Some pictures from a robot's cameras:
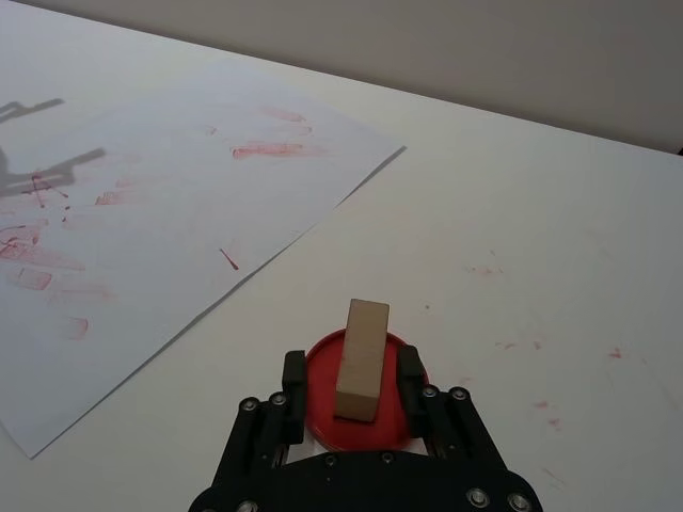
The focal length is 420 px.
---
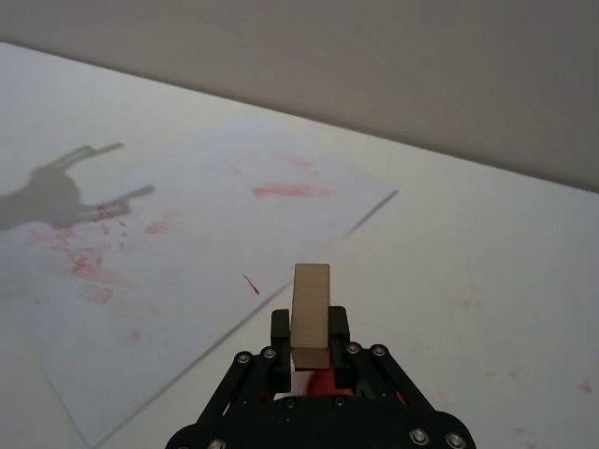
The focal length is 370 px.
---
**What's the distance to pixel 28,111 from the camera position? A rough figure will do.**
429 millimeters

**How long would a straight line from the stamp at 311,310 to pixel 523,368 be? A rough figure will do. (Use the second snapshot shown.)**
165 millimeters

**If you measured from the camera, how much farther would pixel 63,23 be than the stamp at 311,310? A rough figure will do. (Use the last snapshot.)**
326 millimeters

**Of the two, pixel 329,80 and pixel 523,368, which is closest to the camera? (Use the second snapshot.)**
pixel 523,368

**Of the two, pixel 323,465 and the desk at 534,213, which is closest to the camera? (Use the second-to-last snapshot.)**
pixel 323,465

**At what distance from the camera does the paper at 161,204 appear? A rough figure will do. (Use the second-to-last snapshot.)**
283 millimeters

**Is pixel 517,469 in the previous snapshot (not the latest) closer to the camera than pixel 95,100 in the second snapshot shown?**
yes

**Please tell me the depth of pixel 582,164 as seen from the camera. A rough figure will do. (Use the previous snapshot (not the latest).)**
338 millimeters

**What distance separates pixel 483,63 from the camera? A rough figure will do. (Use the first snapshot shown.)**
354 millimeters

